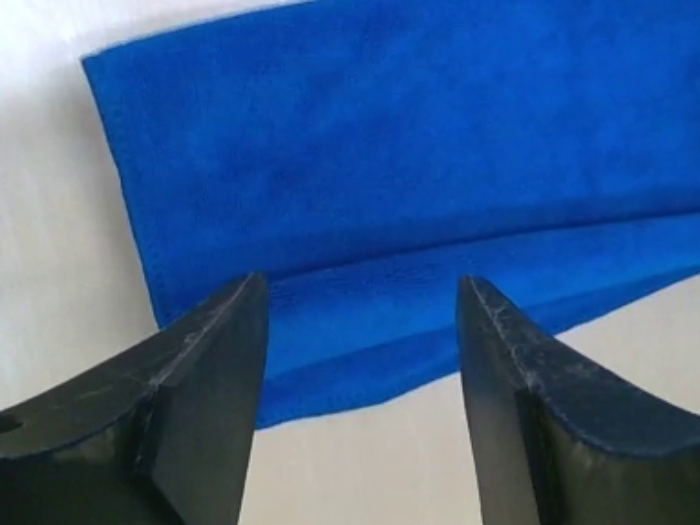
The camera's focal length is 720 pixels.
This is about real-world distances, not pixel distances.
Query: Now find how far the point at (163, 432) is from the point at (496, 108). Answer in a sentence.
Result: Taking depth into account, the point at (496, 108) and the point at (163, 432) are 7.7 in apart.
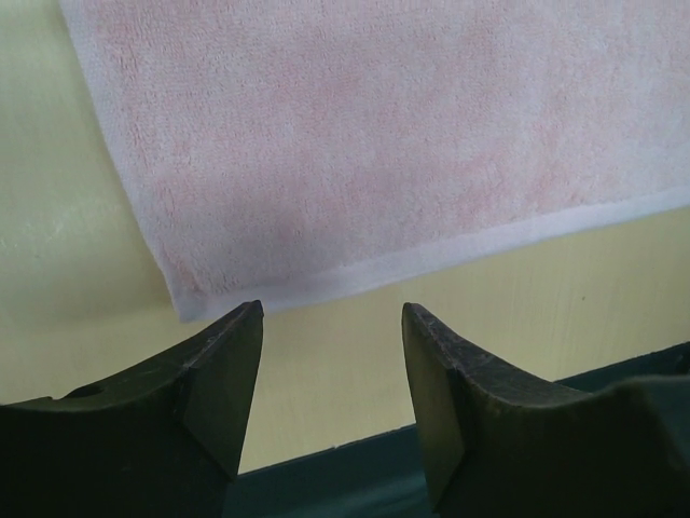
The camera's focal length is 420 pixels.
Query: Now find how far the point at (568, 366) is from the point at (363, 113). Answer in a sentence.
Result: Taking depth into account, the point at (363, 113) and the point at (568, 366) are 8.4 in apart.
